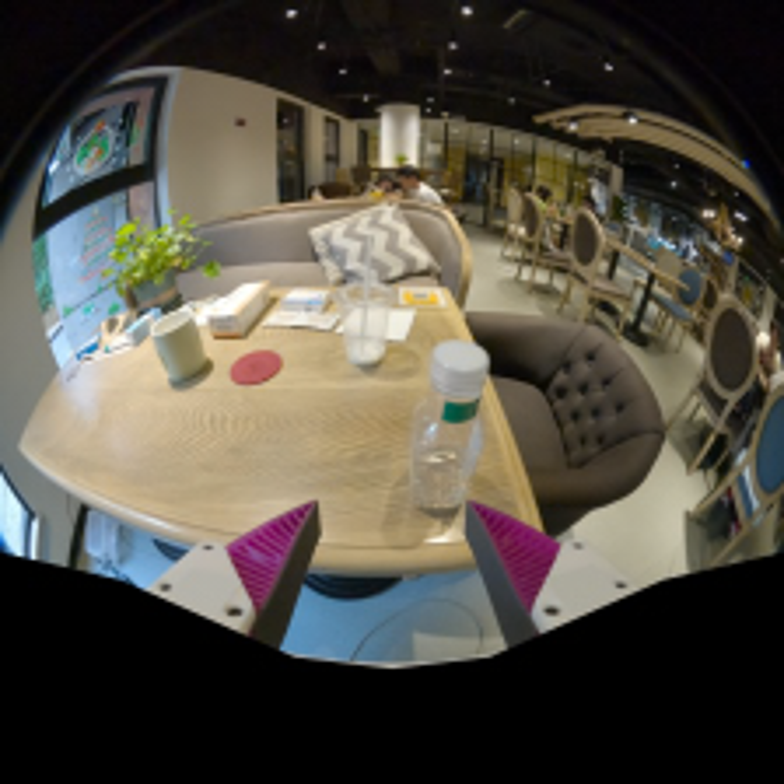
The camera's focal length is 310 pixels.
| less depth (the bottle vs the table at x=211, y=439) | the bottle |
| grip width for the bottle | 0.053 metres |
